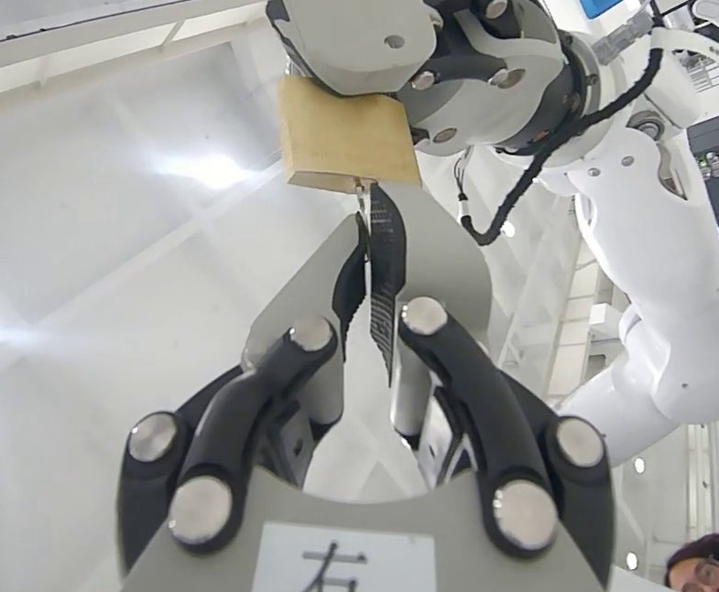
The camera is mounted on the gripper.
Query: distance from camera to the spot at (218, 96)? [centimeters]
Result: The spot at (218, 96) sits about 321.5 centimeters away.
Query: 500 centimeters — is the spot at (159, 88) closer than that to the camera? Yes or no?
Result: Yes
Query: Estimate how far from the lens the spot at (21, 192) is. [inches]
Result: That's 93.2 inches.
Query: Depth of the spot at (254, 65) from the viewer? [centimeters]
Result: Estimated at 341.9 centimeters.
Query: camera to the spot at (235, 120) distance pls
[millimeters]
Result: 3296 millimeters.
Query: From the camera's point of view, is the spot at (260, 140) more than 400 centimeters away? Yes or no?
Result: No
